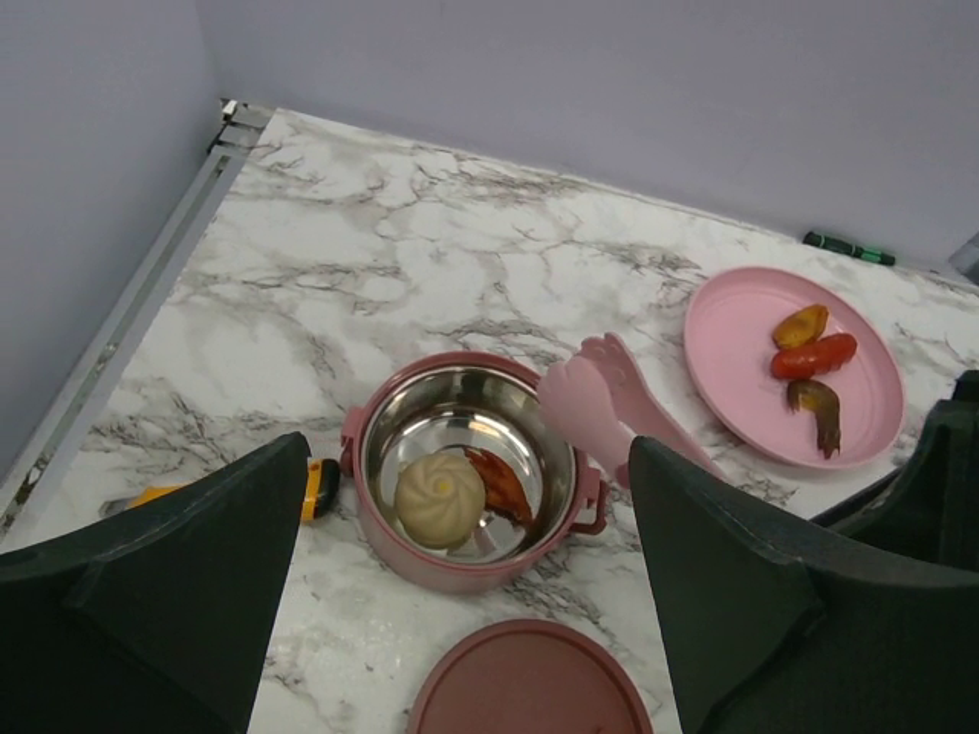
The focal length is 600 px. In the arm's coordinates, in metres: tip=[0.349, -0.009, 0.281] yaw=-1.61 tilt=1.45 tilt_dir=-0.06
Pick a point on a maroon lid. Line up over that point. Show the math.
Maroon lid: at (536, 676)
Where the gripper would land: (406, 636)
Offset right in the image ≈ 0.081 m
Offset up in the image ≈ -0.022 m
Image right, in the arm's axes = (cos(yaw), sin(yaw)) = (cos(-1.61), sin(-1.61)) = (-0.039, -0.999)
Image up, in the arm's axes = (-sin(yaw), cos(yaw)) = (0.999, -0.039)
Move = offset right × image right + offset up × image up = 0.081 × (-0.039, -0.999) + (-0.022) × (0.999, -0.039) = (-0.025, -0.080) m
Goal = tip + move = (0.349, -0.009) + (-0.025, -0.080) = (0.324, -0.089) m
Distance to move = √((-0.025)² + (-0.080)²) = 0.084 m
Lined up before moving (within 0.02 m)? 0.084 ≥ 0.02, so no
